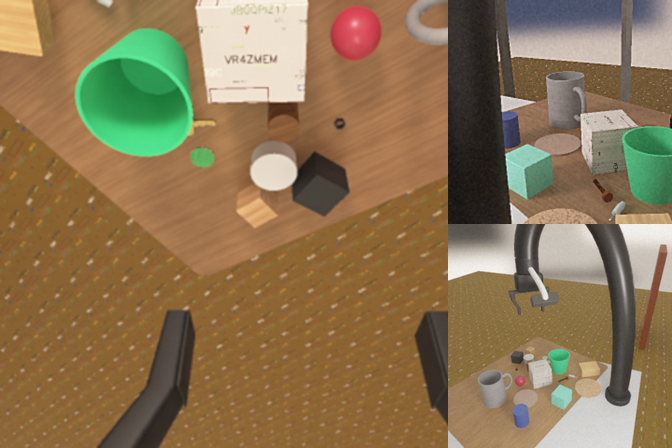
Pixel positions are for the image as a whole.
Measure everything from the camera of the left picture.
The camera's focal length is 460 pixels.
tool tip to the cylinder at (283,121) (millimetres) = 288
end effector lateral offset to the block at (320,184) (millimetres; use signs: + is right) = 40
jaw tip to the ball distance (millimetres) = 279
gripper lateral delta to the nut (millimetres; positive means right) = 58
the nut offset from fingertips along pointing direction (millimetres) = 303
forward reach from the jaw tips to the block at (320,184) (millimetres) = 263
